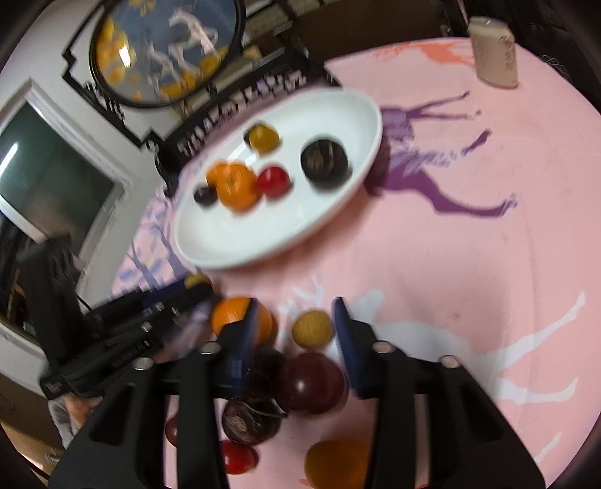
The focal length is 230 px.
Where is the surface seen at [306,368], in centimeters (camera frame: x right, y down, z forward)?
(0.5, 6.1, 10.3)

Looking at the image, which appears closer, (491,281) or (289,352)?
(491,281)

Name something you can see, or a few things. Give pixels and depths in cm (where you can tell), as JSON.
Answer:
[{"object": "dark plum", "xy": [313, 384], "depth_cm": 9.8}, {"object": "yellow fruit", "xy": [313, 327], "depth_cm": 12.9}, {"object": "plate", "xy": [232, 252]}]

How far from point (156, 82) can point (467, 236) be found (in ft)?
1.622

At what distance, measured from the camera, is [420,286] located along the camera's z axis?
12.3 centimetres

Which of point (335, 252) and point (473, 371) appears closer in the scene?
point (473, 371)

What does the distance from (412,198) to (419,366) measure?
0.397 feet

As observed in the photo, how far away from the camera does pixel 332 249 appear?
168 millimetres

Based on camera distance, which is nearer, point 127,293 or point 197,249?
point 127,293

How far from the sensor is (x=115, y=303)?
0.157 meters

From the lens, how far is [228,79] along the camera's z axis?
3.110ft

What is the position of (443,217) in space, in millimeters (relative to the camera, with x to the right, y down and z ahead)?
(99, -19, 133)

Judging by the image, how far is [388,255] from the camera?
14.3 cm

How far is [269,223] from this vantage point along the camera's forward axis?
0.678ft

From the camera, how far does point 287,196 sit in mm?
214

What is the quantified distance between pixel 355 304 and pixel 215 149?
0.396m

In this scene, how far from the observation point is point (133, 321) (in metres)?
0.125

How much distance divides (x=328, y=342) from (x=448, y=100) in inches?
10.49
